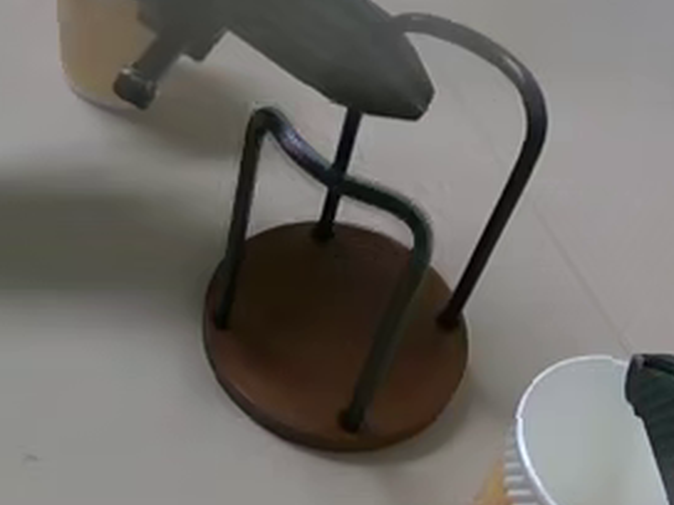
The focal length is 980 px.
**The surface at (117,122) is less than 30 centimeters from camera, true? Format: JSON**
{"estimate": false}

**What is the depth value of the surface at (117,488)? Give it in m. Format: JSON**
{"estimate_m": 0.320}

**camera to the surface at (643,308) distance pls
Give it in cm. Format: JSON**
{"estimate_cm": 44.9}

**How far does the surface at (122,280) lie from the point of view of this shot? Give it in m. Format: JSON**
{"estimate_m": 0.383}

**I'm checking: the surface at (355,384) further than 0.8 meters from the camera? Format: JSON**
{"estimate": false}

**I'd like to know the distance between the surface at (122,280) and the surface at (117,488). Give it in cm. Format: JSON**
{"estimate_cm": 9.3}

